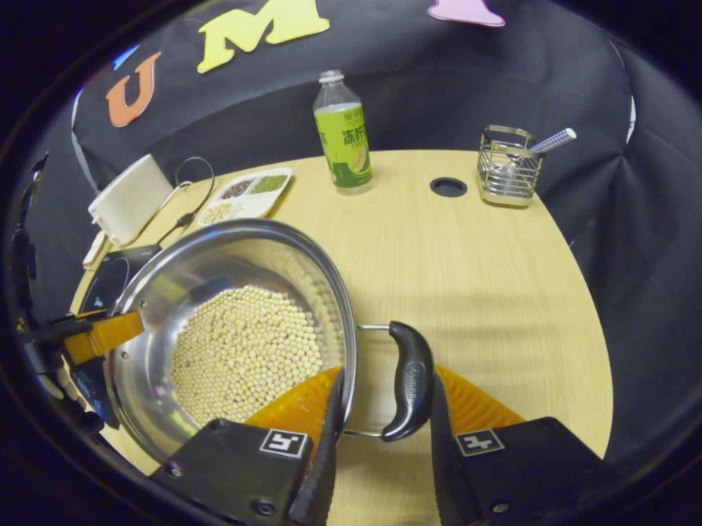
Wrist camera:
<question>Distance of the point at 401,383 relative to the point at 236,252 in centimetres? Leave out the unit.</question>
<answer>20.4</answer>
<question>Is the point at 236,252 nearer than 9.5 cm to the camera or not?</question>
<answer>no</answer>
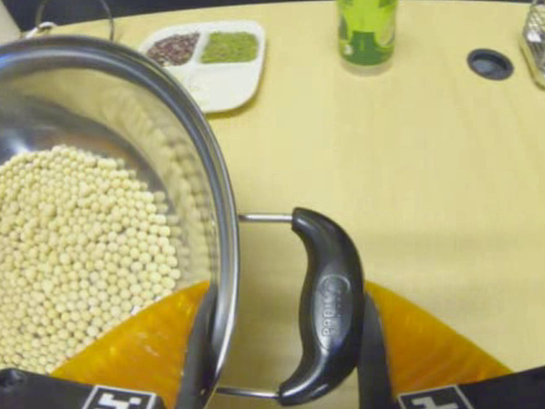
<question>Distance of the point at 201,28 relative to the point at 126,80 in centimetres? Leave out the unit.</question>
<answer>32.8</answer>
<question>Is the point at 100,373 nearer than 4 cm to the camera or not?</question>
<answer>no</answer>
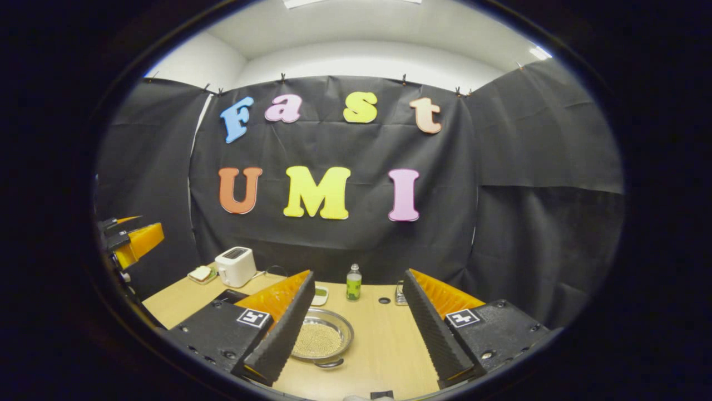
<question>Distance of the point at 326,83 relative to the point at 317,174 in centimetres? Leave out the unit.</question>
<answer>71.8</answer>
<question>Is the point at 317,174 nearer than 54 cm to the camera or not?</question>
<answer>no</answer>
